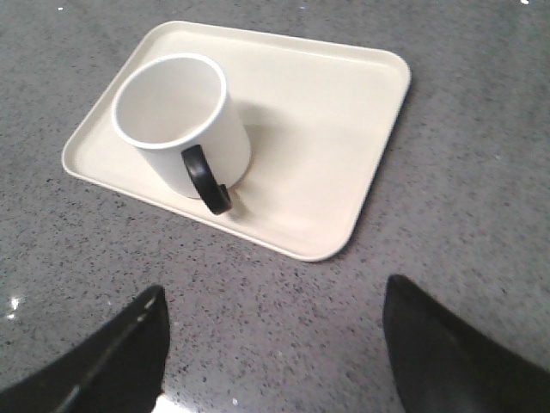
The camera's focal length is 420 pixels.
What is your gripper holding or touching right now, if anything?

It isn't holding anything; the fingers are open and empty.

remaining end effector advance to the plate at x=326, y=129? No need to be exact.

29 cm

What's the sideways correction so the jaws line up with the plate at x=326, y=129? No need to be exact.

4 cm to the right

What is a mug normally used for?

Drinking beverages such as coffee or tea.

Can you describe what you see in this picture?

A white mug with a black handle sits at one end of a cream rectangular tray on a dark speckled surface, with two black gripper fingers in the foreground.

